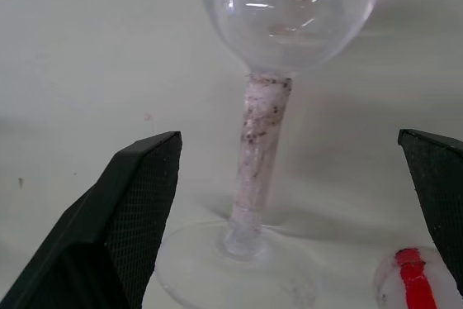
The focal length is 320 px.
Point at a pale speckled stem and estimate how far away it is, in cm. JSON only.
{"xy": [268, 90], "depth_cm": 12.1}
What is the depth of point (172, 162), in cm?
9.6
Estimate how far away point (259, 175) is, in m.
0.134
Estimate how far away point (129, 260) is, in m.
0.065
